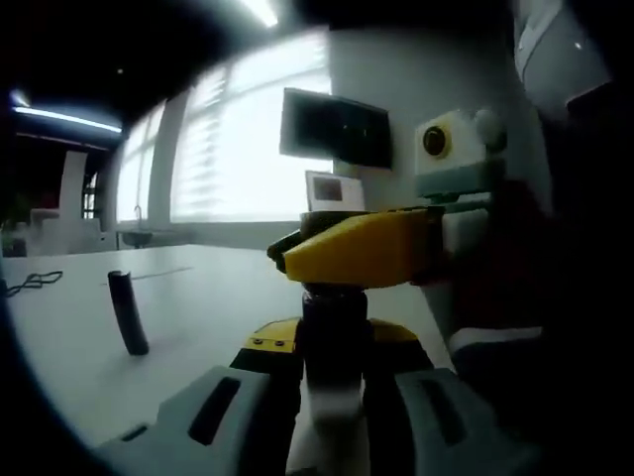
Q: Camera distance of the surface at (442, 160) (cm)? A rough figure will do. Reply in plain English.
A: From the lens, the surface at (442, 160) is about 13 cm away.
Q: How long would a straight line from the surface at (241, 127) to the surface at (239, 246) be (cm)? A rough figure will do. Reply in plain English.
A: The direct distance between the surface at (241, 127) and the surface at (239, 246) works out to 100 cm.
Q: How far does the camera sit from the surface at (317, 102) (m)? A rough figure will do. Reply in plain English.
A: The z-distance from the camera to the surface at (317, 102) is 0.92 m.
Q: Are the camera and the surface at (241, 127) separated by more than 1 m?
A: yes
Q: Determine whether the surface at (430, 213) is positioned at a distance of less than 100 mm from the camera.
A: yes
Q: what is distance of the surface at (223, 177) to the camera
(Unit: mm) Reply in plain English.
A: In camera coordinates, the surface at (223, 177) has a depth of 1584 mm.
